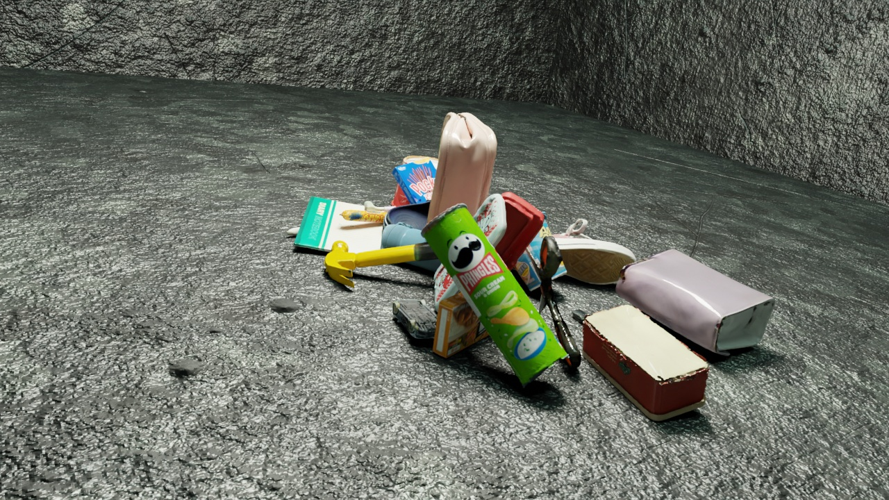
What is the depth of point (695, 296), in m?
0.967
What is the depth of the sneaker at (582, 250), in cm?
116.6
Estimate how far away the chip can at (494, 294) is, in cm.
80.8
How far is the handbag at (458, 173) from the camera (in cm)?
111.0
